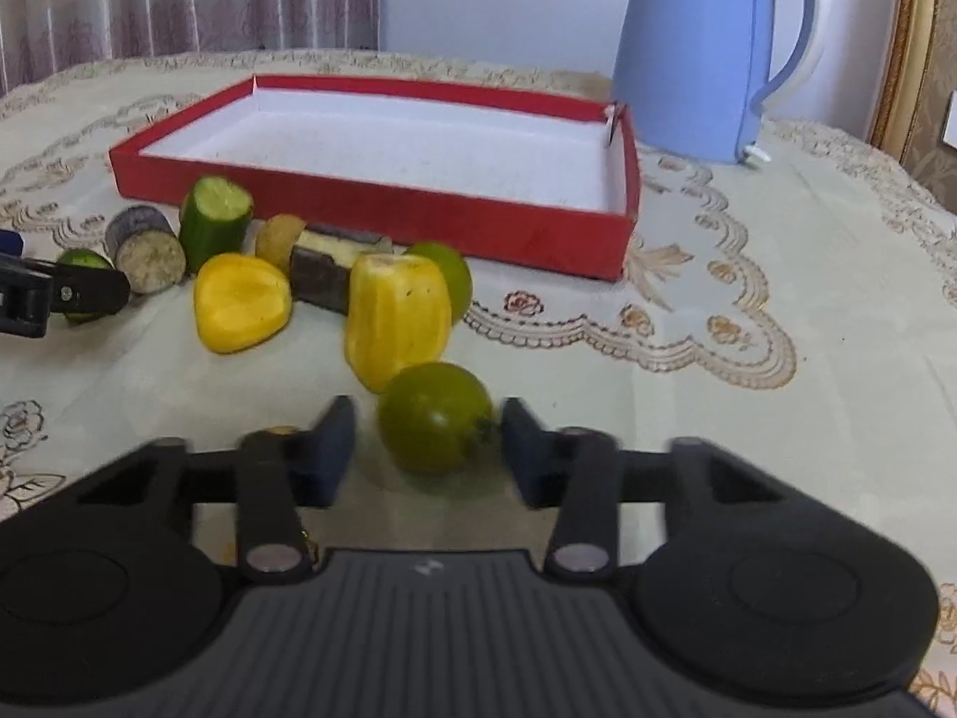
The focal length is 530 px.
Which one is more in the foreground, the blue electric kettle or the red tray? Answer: the red tray
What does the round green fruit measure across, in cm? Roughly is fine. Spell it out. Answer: three centimetres
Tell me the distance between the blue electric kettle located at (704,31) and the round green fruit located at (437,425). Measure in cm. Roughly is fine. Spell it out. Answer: forty centimetres
